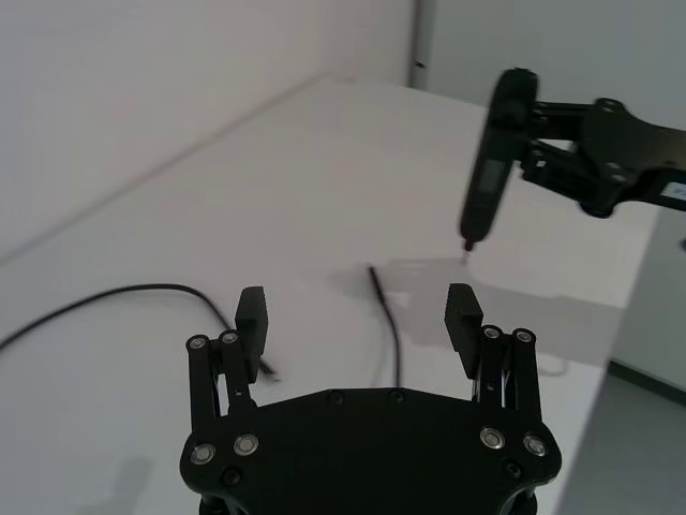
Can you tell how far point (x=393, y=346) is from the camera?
338mm
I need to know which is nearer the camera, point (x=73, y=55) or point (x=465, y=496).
point (x=465, y=496)
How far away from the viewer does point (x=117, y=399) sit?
314mm
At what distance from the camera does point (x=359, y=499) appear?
88mm
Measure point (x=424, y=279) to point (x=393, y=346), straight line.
79mm
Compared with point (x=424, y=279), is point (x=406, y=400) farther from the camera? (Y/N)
N
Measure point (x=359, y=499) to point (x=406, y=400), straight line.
29mm
